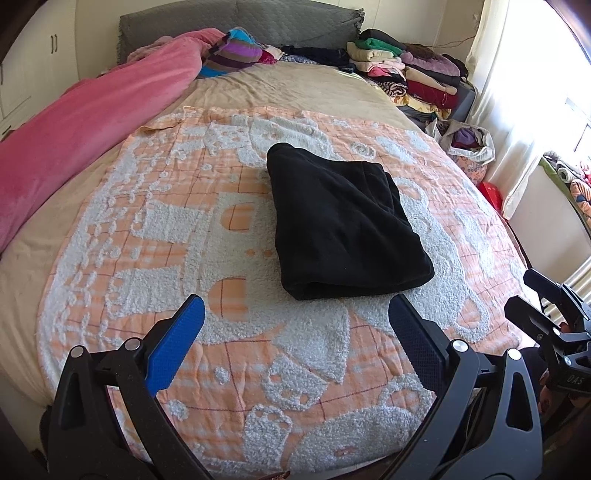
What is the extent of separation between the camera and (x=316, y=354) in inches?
8.49

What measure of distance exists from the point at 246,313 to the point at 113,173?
0.408m

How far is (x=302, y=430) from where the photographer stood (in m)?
0.164

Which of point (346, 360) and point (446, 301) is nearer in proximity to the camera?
point (346, 360)

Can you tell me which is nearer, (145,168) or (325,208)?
(325,208)

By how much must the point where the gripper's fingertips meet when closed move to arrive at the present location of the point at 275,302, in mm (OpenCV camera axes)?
(-21, 40, 117)

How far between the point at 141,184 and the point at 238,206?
19.9 centimetres

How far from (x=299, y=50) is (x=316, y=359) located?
1.996 meters

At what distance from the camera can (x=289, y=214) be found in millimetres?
256

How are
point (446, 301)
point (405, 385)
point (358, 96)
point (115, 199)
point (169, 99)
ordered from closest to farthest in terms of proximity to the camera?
point (405, 385) → point (446, 301) → point (115, 199) → point (169, 99) → point (358, 96)

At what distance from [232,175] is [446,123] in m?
1.693

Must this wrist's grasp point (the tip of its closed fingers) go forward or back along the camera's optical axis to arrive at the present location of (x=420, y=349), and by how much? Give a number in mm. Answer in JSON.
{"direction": "back", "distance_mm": 57}

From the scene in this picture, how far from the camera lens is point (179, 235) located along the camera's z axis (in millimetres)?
287

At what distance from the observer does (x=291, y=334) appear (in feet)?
0.740

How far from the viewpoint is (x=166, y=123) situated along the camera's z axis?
0.485 meters

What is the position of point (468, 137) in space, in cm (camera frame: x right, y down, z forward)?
(118.6, -66.9, 111.3)

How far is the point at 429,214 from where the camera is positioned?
0.397m

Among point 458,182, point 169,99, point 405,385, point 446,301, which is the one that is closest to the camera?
point 405,385

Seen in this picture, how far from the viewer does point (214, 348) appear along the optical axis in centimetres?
20.3

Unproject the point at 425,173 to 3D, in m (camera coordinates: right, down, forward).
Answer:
(0.326, -0.155, 0.490)

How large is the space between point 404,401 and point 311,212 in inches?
9.83

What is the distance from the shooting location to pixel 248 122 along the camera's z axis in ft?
1.668

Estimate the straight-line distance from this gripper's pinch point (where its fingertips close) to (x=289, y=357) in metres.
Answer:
0.120

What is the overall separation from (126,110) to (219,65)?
25.91 inches

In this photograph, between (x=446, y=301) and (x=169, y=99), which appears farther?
(x=169, y=99)

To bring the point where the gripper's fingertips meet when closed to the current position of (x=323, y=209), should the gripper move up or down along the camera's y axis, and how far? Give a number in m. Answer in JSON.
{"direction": "up", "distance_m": 0.065}

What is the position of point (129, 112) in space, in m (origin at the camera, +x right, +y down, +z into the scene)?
(-0.456, -0.339, 0.433)
